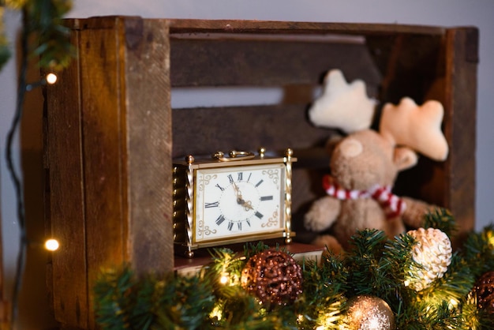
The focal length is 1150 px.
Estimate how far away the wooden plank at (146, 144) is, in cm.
147.8
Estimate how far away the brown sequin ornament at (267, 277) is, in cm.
152.4
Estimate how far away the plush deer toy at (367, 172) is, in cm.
186.1
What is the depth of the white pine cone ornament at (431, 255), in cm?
166.1
